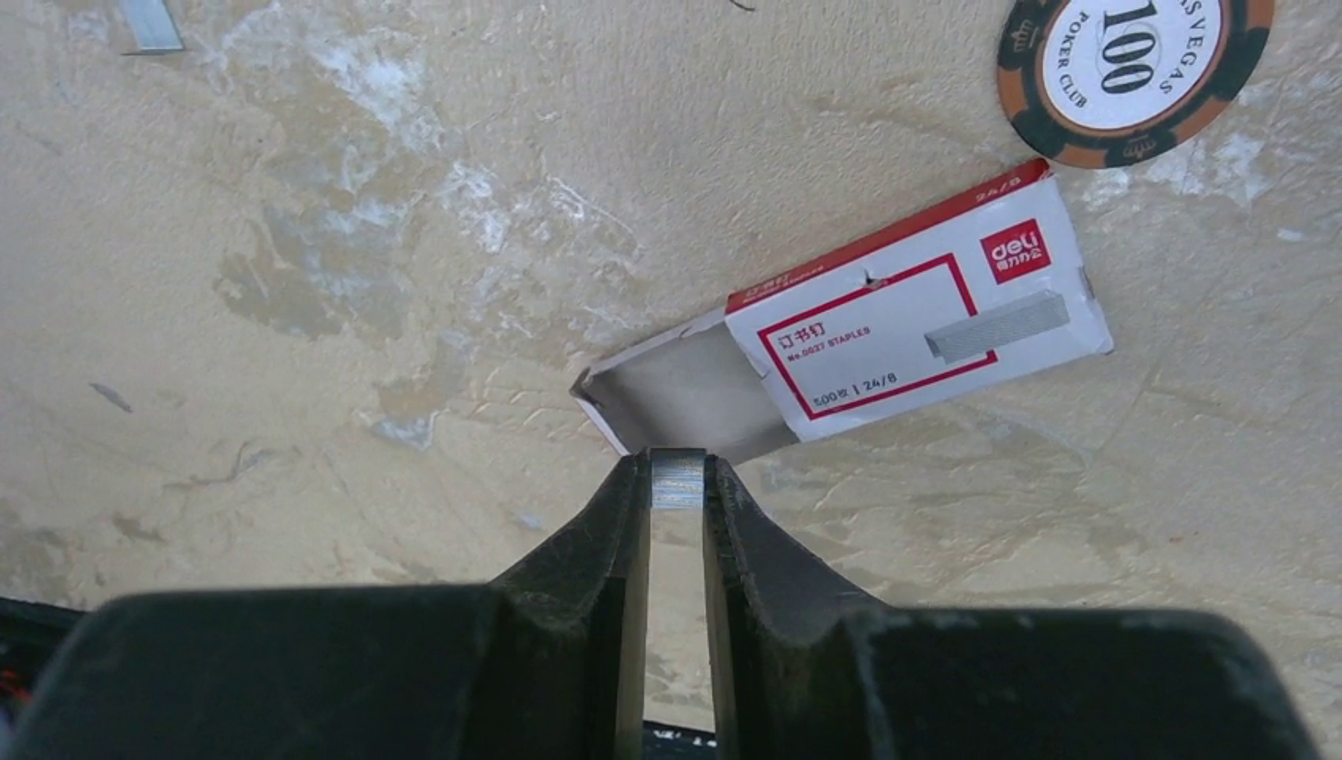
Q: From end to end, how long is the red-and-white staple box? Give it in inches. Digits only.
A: 4.3
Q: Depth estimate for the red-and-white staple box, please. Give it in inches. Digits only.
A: 5.6
